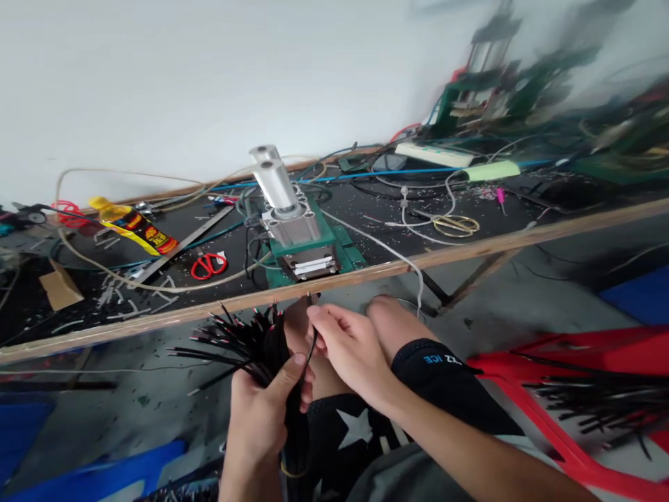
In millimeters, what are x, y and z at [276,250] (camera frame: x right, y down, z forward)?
(-75, -2, 271)

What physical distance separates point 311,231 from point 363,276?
6.84 inches

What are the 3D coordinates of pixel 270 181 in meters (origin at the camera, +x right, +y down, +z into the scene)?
(-0.059, -0.084, 0.193)

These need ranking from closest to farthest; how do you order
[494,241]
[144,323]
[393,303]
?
[144,323]
[494,241]
[393,303]

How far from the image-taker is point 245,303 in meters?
0.355

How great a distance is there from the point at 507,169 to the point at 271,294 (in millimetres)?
672

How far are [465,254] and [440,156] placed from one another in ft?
1.398

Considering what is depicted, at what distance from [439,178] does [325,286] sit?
1.675 ft

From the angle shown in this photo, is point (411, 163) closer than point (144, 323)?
No

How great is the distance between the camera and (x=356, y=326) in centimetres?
23.5

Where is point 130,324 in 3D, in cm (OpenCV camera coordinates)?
(-34.9, 16.7, 33.4)

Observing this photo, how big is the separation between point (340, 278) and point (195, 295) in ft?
0.941

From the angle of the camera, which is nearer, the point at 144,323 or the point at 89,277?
the point at 144,323

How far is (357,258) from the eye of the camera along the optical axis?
40.7cm

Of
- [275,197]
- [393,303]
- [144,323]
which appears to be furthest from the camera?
[393,303]

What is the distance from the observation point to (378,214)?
1.734 feet

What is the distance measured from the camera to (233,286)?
1.325ft

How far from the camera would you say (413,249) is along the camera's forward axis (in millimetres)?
442

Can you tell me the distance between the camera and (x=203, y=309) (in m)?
0.359

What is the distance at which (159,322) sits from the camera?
1.107 ft

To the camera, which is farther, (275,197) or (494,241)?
(494,241)

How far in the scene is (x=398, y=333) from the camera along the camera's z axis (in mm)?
490

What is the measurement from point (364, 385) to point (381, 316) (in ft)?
1.078
